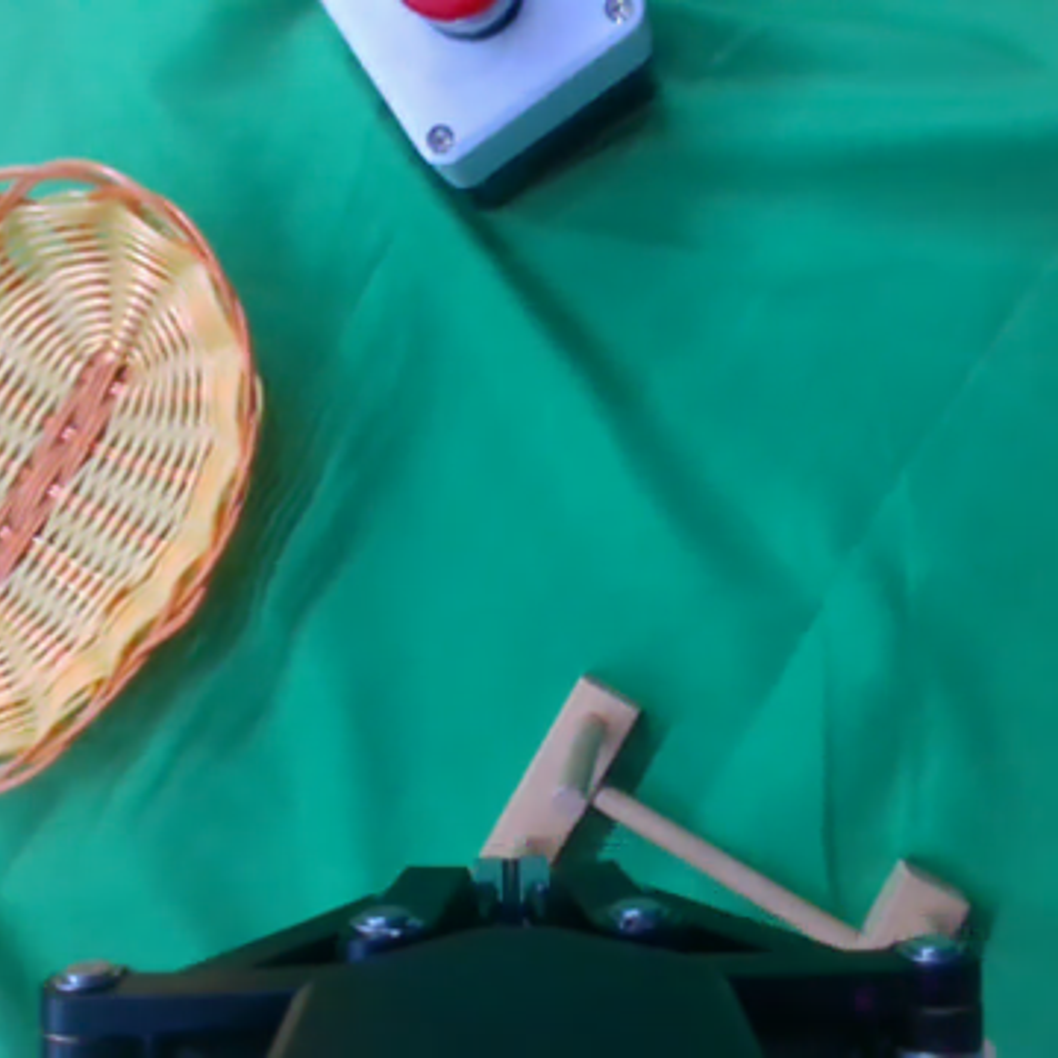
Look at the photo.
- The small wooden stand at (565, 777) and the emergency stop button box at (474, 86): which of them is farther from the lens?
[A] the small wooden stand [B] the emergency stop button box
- [A]
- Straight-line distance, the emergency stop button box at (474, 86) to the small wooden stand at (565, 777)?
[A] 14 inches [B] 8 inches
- [B]
